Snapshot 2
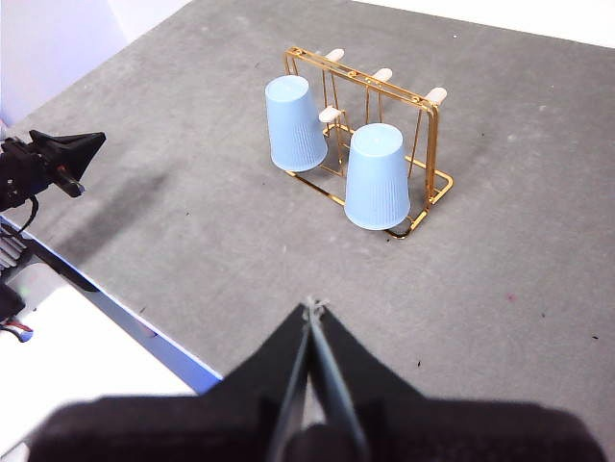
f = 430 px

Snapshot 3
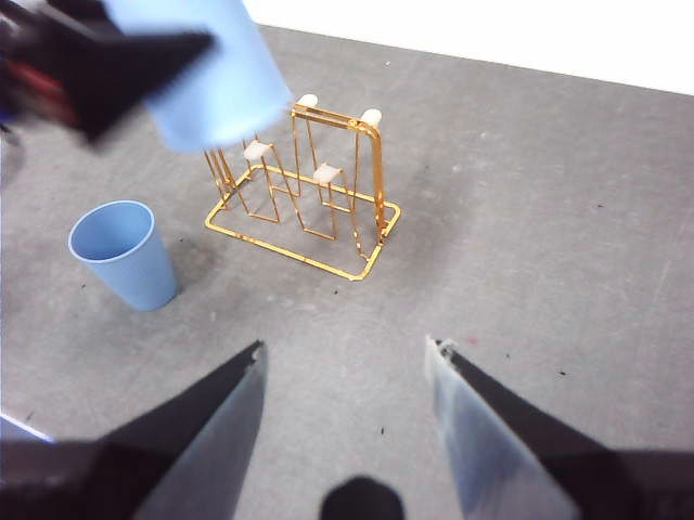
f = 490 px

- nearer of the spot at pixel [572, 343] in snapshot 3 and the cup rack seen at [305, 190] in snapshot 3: spot at pixel [572, 343] in snapshot 3
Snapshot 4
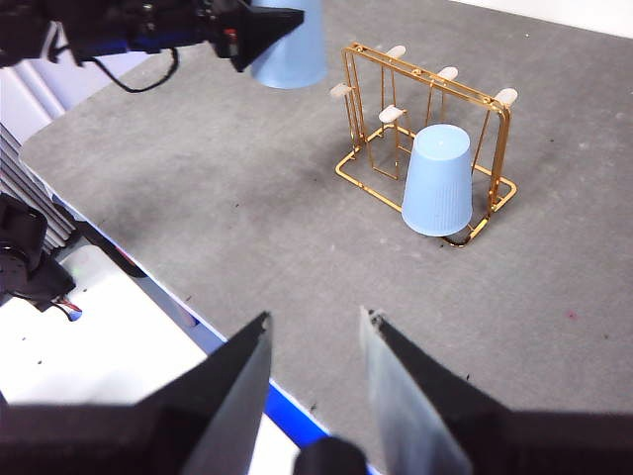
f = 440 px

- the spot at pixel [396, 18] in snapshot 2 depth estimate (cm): 86.9
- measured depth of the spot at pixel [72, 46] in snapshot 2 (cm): 131.8
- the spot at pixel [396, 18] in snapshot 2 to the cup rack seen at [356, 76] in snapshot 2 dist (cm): 45.8
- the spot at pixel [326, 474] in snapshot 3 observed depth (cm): 43.4
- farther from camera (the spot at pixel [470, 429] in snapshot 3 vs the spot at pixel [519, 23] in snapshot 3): spot at pixel [519, 23] in snapshot 3
